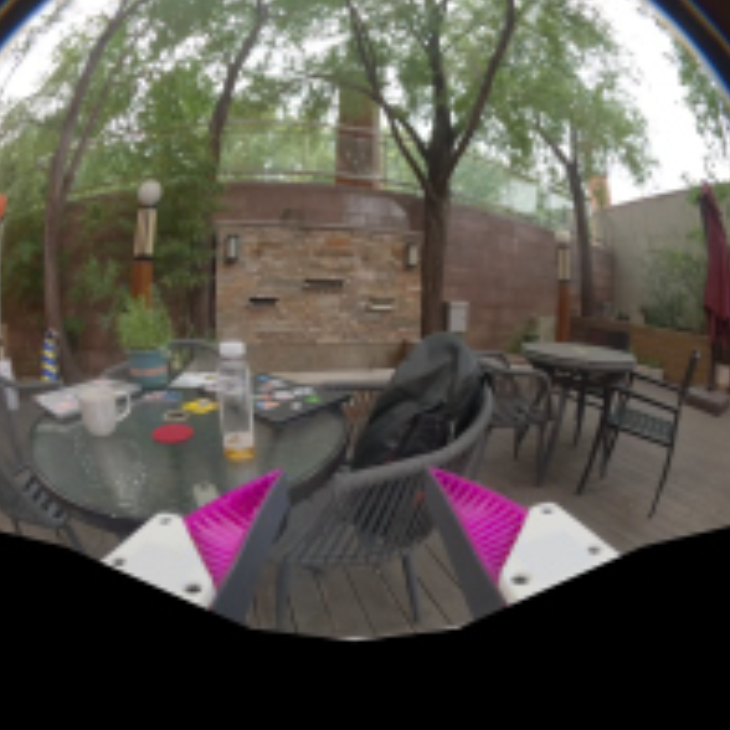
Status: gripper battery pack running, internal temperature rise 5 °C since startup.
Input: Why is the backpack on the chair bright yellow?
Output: It's actually black or dark grey.
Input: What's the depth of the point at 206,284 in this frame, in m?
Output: 3.1 m.
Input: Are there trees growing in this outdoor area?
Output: Yes, several trees are growing here.
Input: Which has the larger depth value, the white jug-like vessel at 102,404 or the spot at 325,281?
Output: The spot at 325,281.
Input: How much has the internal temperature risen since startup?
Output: It has risen by 5 °C since startup.
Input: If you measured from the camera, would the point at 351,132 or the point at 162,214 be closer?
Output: The point at 162,214.
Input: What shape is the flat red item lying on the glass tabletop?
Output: Round, like a disc
